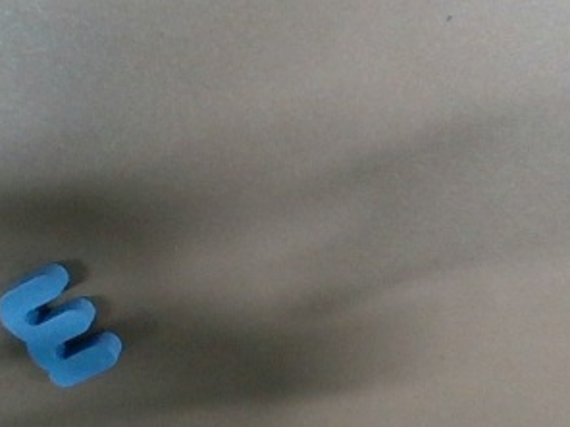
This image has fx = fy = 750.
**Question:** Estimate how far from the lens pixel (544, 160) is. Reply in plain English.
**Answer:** Measured from the camera, pixel (544, 160) is 197 millimeters away.

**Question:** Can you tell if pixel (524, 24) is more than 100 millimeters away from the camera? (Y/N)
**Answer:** Y

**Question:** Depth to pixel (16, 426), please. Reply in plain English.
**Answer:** The distance between the lens and pixel (16, 426) is 250 millimeters.

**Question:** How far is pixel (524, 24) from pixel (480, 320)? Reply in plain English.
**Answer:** The distance separating pixel (524, 24) and pixel (480, 320) is roughly 86 millimeters.

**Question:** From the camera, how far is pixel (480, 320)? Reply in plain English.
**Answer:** Seen from the camera, pixel (480, 320) lies at a depth of 219 millimeters.

